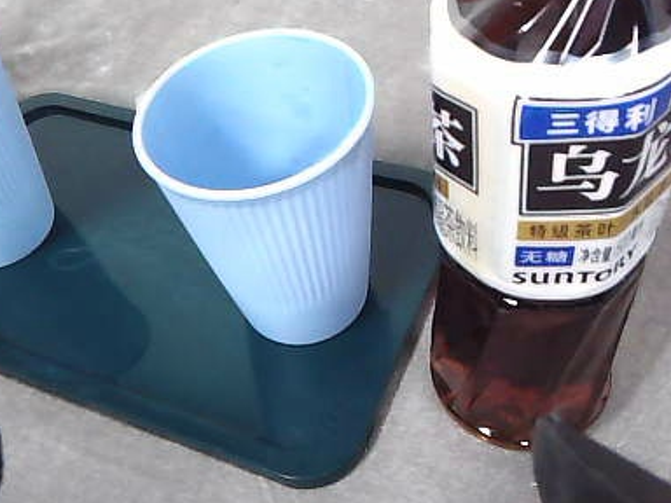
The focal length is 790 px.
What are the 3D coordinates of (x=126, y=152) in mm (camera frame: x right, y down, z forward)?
(-112, -53, 415)

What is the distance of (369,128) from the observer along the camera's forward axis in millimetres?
258

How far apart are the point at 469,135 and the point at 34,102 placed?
33.7 centimetres

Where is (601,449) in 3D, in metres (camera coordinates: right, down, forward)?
(0.036, 0.027, 0.112)

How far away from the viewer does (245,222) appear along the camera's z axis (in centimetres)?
25.2

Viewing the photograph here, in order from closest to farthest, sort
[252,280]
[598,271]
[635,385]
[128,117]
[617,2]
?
[617,2]
[598,271]
[252,280]
[635,385]
[128,117]

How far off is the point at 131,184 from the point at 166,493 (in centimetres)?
16.7

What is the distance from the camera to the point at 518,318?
0.747 ft

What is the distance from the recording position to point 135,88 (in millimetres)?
451

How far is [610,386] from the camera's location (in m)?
0.303

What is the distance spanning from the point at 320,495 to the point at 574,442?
196 millimetres

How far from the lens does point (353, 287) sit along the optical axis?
0.313 metres

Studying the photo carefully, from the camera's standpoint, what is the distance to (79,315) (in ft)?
1.154

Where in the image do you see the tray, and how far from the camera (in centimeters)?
[112, 346], 33.9 centimeters

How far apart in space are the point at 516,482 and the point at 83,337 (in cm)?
19.0

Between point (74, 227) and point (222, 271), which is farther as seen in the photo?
point (74, 227)

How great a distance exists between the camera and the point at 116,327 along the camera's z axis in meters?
0.345
